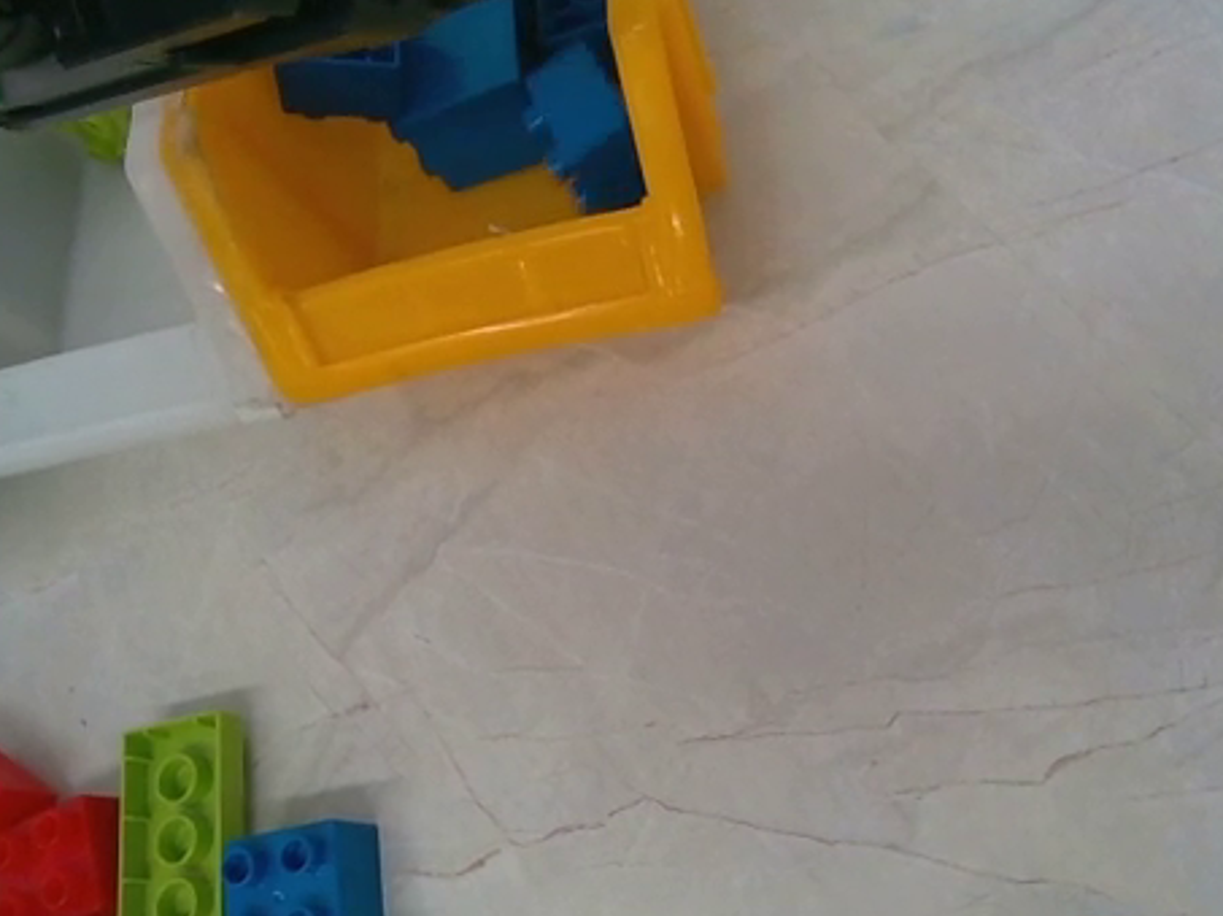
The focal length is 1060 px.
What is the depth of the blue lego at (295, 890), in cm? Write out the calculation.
Real span: about 3.7 cm
Edge pixels: (225, 890), (382, 890)
Span in pixels = 382 - 225 = 157 px
Depth = focal length * real span / span in pixels = 1060 * 3.7 / 157 = 25.0 cm
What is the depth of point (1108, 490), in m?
0.240
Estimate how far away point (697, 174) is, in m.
0.268
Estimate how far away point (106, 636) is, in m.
0.314
